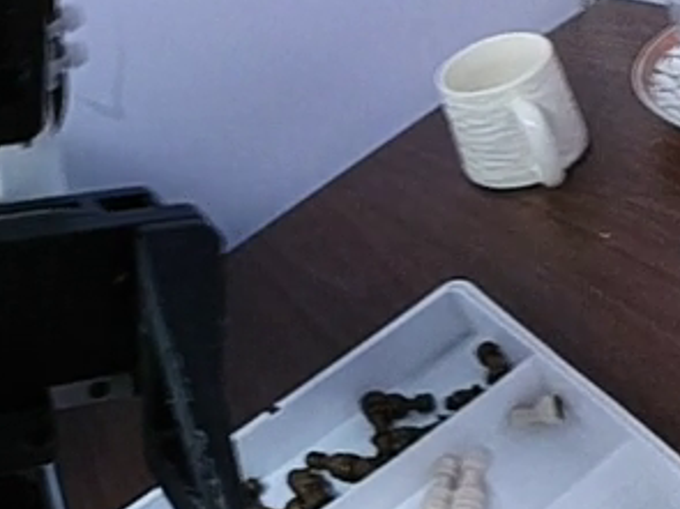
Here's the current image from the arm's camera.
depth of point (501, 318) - 0.43 m
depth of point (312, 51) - 0.72 m
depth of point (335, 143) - 0.76 m
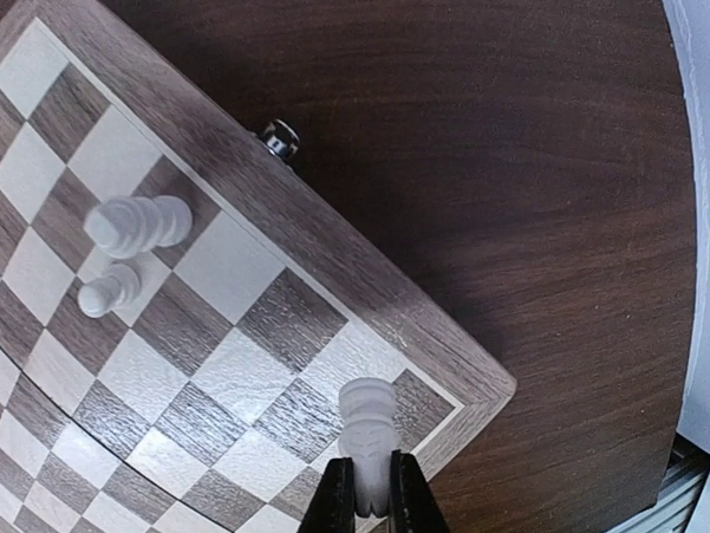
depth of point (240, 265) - 0.14 m
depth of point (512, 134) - 0.17 m
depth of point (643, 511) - 0.24 m
